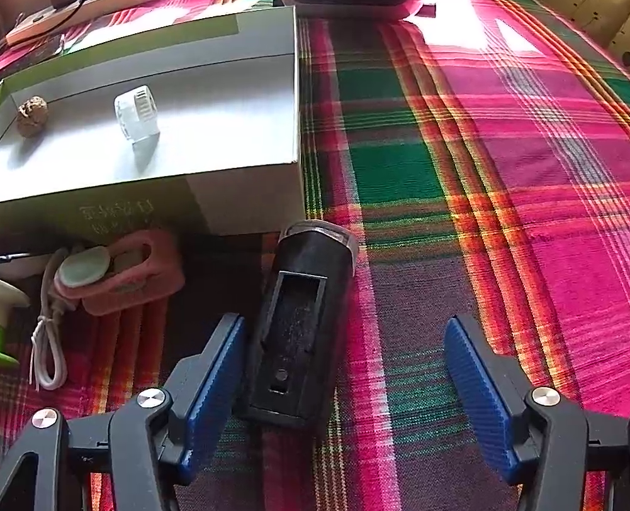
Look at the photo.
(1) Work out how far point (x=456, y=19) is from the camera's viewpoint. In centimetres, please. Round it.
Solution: 26 centimetres.
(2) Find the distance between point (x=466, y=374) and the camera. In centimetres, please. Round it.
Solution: 9 centimetres.
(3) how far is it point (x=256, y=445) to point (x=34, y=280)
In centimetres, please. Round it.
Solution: 11 centimetres.
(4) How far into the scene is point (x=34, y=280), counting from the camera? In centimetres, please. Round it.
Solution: 13 centimetres.
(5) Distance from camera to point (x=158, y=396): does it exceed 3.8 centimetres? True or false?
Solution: True.
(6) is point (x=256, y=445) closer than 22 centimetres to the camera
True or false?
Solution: True.
